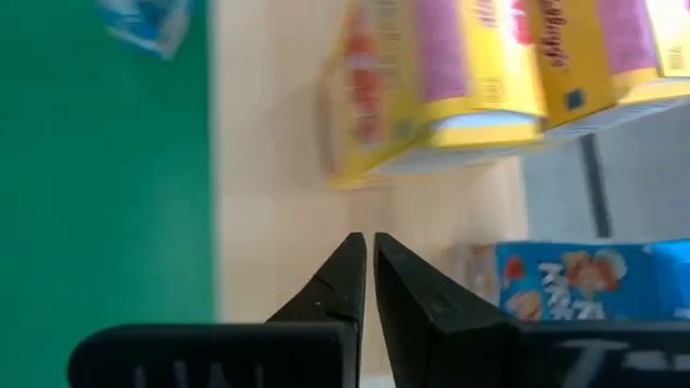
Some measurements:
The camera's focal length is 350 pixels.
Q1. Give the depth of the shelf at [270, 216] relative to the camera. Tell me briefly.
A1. Somewhere near 20.4 cm.

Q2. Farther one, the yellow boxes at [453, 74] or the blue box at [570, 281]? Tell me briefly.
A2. The blue box, it's more distant.

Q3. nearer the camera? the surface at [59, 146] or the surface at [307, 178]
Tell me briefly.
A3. The surface at [307, 178], it seems.

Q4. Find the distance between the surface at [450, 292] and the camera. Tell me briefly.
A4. Maybe 6.8 cm.

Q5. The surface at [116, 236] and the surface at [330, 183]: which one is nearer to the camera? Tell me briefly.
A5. The surface at [330, 183], I think.

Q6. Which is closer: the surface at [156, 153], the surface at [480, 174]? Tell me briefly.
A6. Looks like the surface at [480, 174].

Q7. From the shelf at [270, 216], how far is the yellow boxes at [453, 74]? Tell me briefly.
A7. Close to 13.9 cm.

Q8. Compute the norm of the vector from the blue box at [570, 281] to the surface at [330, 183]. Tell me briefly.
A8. I'd say 13.1 cm.

